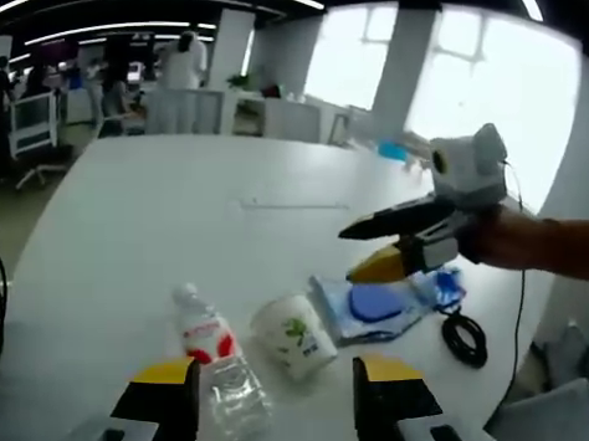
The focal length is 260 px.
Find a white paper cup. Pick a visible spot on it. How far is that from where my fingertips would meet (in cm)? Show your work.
Where the fingertips would meet: at (263, 351), depth ~ 12.4 cm
White paper cup: at (286, 324), depth ~ 25.4 cm
Ahead = object depth - fingertip depth = 25.4 - 12.4 = 13.0 cm
Right of the fingertips ~ 2.0 cm
Down from the fingertips ~ 2.4 cm
Straight-line distance = sqrt(ahead**2 + right**2 + down**2) = sqrt(13.0**2 + 2.0**2 + 2.4**2) = 13.4 cm
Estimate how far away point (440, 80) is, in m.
1.884
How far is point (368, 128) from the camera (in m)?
1.925
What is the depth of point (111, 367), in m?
0.225
